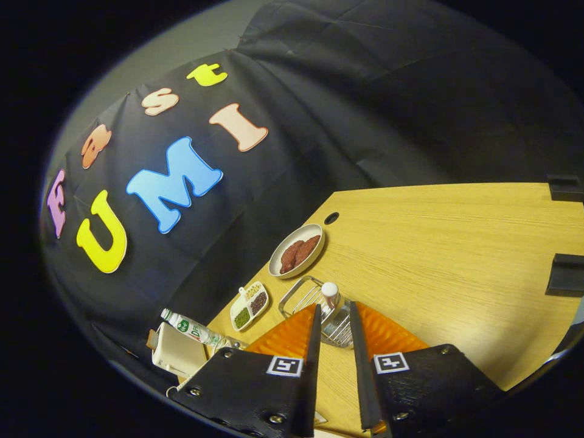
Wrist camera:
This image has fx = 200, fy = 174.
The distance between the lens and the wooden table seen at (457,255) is 0.189 m.
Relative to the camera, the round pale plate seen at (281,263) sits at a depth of 0.532 m.
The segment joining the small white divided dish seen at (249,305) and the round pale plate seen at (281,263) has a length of 0.161 m.
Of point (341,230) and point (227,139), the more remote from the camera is point (227,139).
